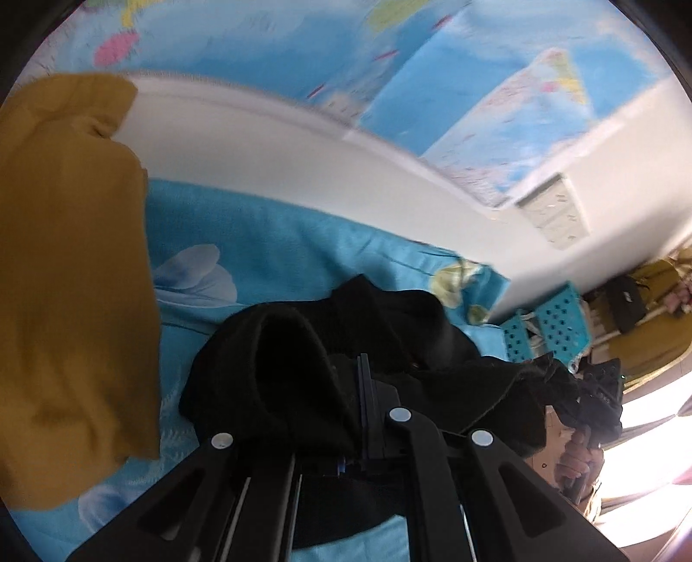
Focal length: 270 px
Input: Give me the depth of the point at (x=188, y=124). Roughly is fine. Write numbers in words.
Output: Five inches
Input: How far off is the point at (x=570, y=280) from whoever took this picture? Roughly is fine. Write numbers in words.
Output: Twenty-three inches
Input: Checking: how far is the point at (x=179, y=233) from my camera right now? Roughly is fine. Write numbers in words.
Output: Eight inches
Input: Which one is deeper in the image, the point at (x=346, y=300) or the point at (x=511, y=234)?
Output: The point at (x=511, y=234)
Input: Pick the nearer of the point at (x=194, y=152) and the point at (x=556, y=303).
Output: The point at (x=194, y=152)
